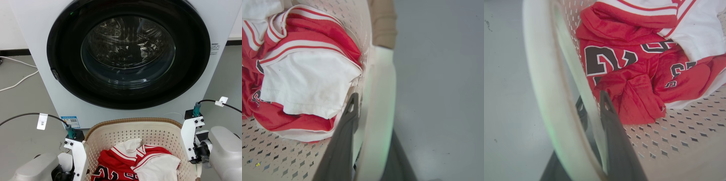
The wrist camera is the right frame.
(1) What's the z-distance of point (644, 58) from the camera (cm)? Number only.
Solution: 20.5
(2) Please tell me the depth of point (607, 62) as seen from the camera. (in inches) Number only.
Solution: 7.1
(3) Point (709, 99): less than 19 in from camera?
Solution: Yes
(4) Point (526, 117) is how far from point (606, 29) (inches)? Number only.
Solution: 17.4
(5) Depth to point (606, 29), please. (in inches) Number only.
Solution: 6.7
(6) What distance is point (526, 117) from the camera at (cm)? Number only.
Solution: 44.1
